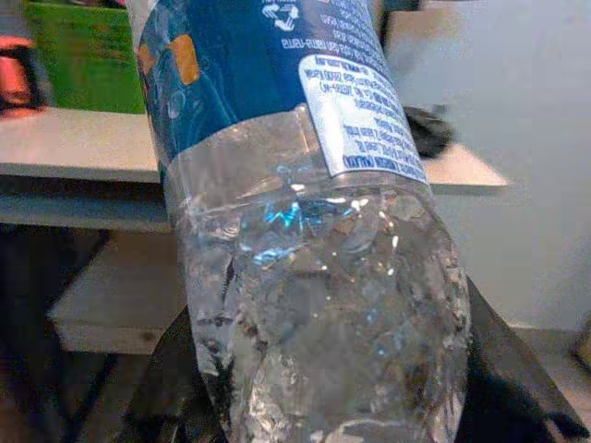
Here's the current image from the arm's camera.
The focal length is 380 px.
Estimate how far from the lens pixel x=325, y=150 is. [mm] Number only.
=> 61
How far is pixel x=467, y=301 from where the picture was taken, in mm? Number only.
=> 64
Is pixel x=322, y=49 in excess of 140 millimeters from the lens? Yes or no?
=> no
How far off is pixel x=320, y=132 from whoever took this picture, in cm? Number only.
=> 6.2
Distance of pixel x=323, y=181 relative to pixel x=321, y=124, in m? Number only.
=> 0.010
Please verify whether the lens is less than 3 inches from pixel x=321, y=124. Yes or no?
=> yes
